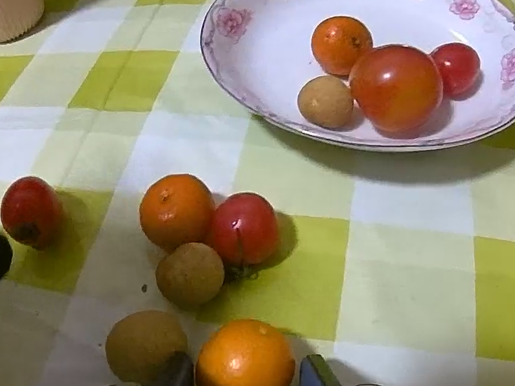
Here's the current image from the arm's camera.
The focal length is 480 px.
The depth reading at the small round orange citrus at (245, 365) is 13.9 cm.
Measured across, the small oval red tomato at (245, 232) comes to 2.6 cm.
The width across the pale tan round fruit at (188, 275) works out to 2.6 cm.
